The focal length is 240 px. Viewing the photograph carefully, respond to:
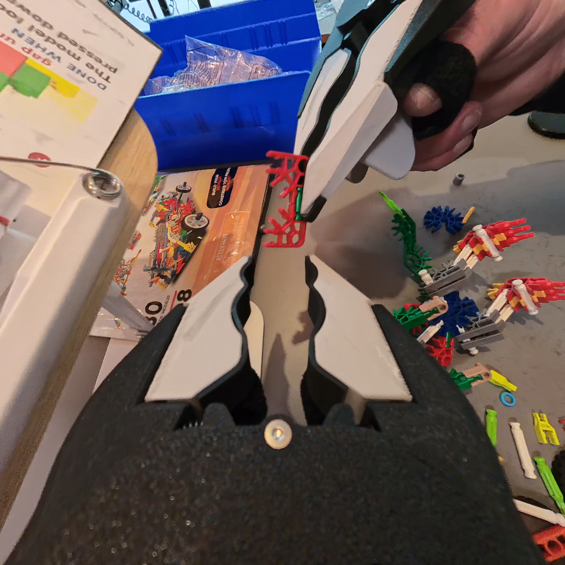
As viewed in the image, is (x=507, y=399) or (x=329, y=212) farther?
(x=329, y=212)

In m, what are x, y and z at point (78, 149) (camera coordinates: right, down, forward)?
(-0.091, -0.060, 0.106)

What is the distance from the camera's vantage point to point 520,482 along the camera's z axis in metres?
0.166

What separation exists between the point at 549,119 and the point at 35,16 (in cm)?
48.1

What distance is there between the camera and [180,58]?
1.284 ft

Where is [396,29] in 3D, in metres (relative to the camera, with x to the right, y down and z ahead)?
(0.050, -0.110, 0.103)

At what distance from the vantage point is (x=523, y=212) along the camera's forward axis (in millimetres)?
252

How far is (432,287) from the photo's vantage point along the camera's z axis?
0.608ft

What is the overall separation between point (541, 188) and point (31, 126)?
16.63 inches

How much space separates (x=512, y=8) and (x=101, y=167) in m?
0.200

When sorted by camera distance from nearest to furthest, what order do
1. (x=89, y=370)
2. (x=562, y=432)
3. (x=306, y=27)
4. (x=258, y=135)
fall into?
(x=562, y=432) → (x=89, y=370) → (x=258, y=135) → (x=306, y=27)

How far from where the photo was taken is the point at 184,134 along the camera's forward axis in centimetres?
30.9

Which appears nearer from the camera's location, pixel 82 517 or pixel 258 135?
pixel 82 517

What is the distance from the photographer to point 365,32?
0.133 meters

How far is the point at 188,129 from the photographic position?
0.302 metres

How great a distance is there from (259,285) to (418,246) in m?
0.177

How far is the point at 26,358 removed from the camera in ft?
0.214

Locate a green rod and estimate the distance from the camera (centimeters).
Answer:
[299, 204], 13.0 centimeters
